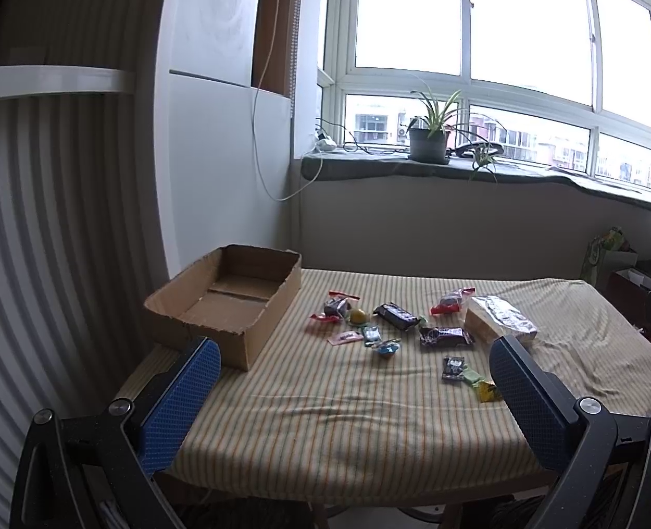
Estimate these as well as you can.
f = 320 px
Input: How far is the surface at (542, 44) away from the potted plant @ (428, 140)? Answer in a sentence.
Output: Between the surface at (542, 44) and the potted plant @ (428, 140), the distance is 120.5 centimetres.
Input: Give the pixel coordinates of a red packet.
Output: (451, 301)
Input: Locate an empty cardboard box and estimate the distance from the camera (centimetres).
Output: (226, 299), 51.1 centimetres
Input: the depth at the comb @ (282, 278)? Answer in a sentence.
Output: I can't tell, because I don't see any comb.
